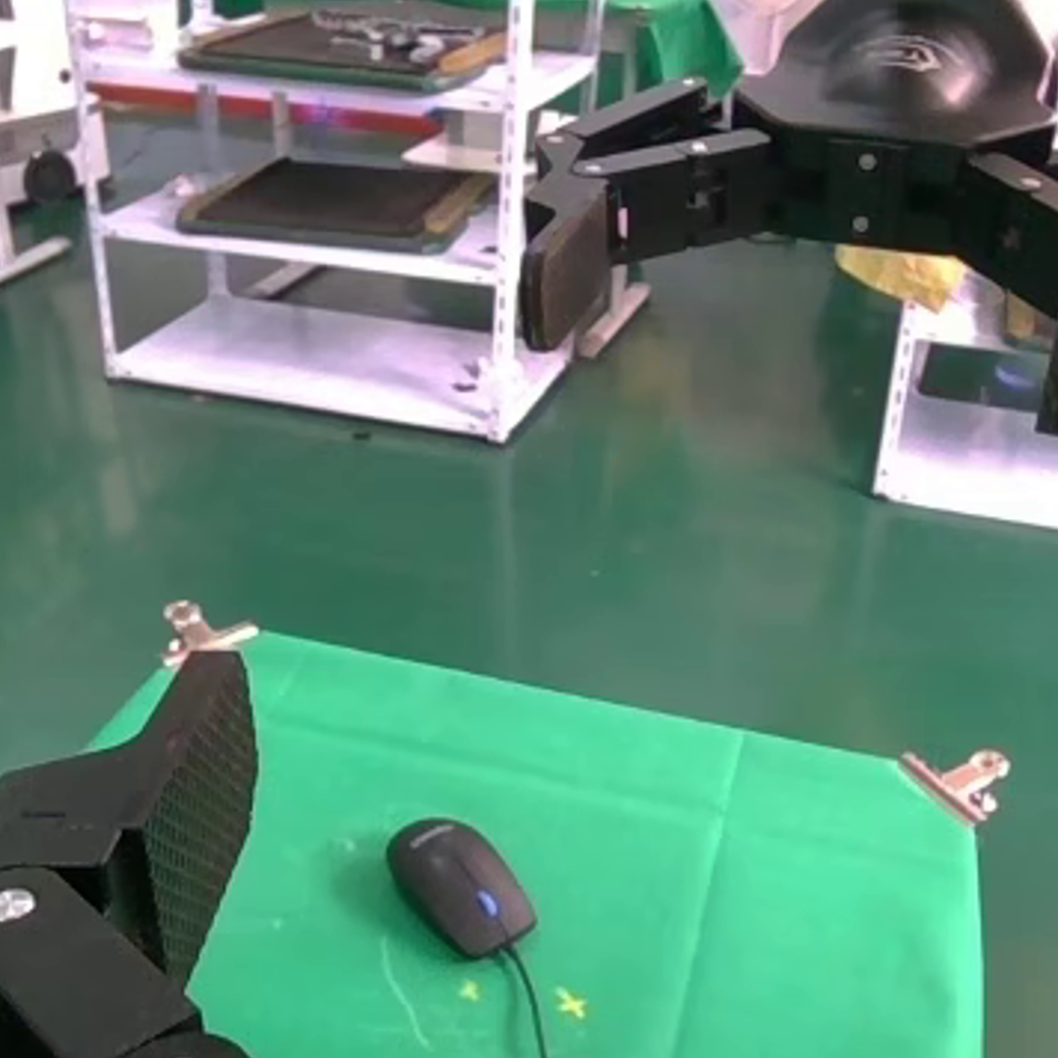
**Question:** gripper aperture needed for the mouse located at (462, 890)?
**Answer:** 5.2 cm

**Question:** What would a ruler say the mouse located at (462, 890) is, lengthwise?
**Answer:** 8.8 cm

